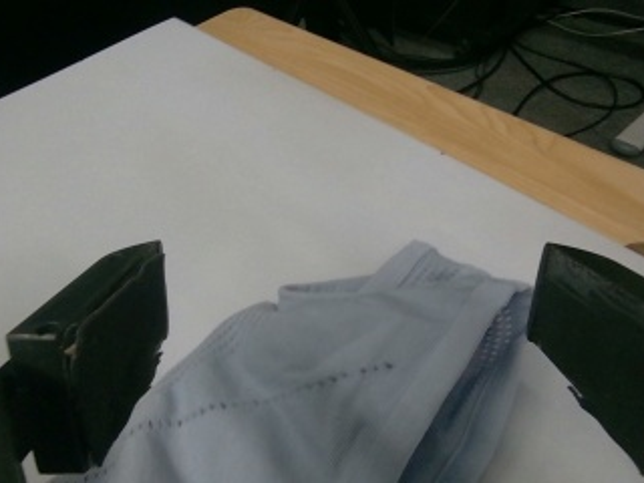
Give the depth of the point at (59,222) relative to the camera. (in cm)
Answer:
About 31.9 cm.
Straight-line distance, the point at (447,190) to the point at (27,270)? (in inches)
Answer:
Close to 11.7 in.
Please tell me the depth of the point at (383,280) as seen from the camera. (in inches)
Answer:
About 9.3 in from the camera.
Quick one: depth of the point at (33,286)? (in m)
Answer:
The point at (33,286) sits about 0.281 m away.
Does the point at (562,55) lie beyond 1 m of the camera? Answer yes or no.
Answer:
Yes.
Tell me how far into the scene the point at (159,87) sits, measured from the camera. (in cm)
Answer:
The depth is 43.1 cm.
